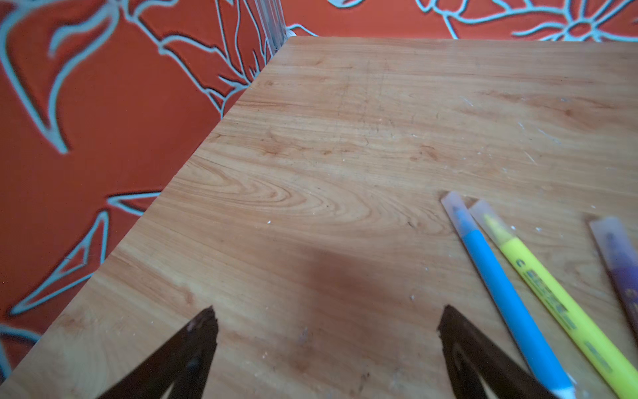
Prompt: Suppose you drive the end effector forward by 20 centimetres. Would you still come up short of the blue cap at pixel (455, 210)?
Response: no

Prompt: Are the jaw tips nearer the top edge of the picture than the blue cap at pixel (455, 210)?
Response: no

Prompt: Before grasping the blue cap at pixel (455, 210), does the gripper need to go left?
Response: no

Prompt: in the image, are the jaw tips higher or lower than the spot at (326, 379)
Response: higher

